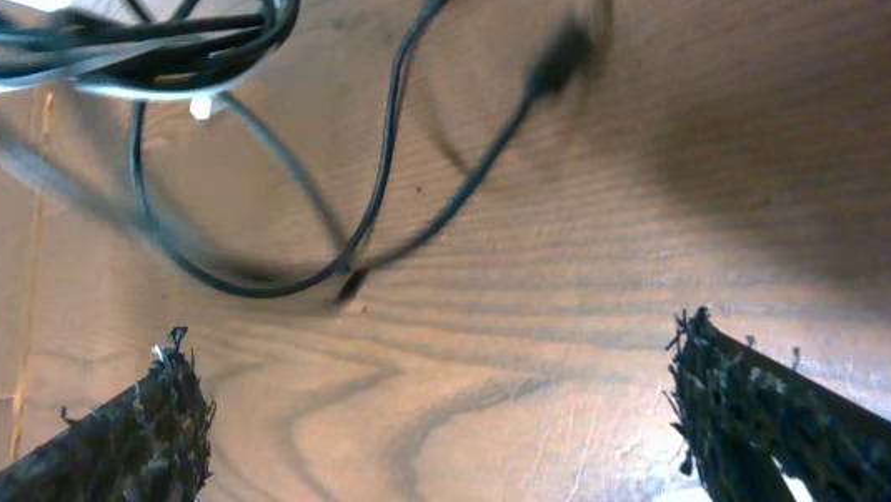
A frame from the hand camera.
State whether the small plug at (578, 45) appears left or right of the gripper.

right

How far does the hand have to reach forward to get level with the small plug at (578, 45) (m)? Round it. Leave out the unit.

0.13

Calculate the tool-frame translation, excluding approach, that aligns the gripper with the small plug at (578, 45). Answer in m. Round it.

right 0.06, up 0.04

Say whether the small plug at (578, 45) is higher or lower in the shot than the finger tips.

higher

